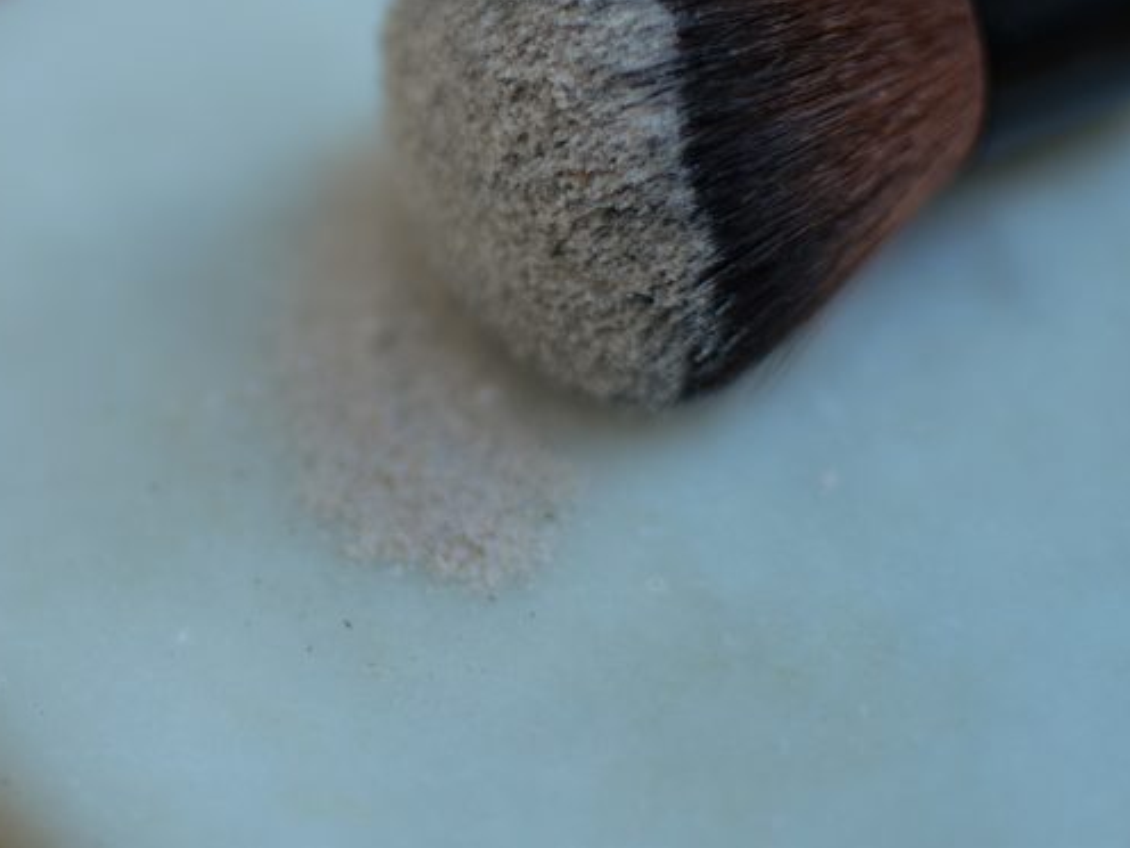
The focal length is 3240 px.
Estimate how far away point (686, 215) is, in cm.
22.3
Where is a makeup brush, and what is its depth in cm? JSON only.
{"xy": [778, 53], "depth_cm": 22.7}
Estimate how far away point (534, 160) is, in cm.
22.4
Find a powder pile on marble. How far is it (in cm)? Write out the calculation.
Pixel: (411, 404)
Endpoints: (322, 204), (490, 586)
Size in the image = sqrt((490 - 322)**2 + (586 - 204)**2) = 417 px
True size ~ 3.1 cm
Depth = focal length * true size / size in the image = 3240 * 3.1 / 417 = 24.1 cm
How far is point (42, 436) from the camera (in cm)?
24.5
